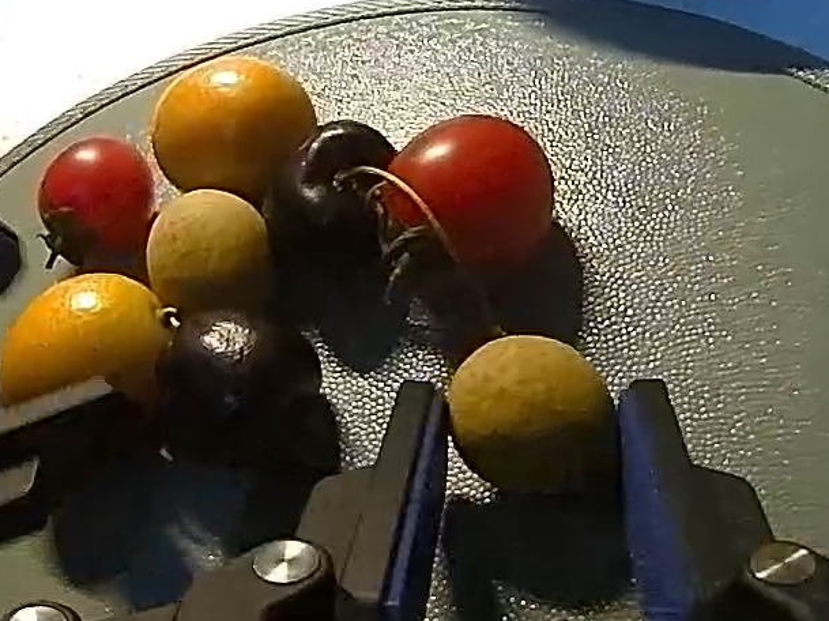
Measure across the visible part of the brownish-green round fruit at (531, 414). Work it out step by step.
Actual span ~ 2.3 cm
Endpoints: (522, 336), (540, 490)
Span in the image = sqrt((540 - 522)**2 + (490 - 336)**2) = 155 px
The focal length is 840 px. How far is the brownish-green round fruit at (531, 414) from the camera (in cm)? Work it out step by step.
Distance = focal length * actual span / span in the image = 840 * 2.3 / 155 = 12.5 cm
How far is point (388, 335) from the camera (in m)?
0.150
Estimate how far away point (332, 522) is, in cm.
8.7
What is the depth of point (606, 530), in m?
0.120
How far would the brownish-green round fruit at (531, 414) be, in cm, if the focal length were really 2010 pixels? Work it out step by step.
Distance = focal length * actual span / span in the image = 2010 * 2.3 / 155 = 29.8 cm
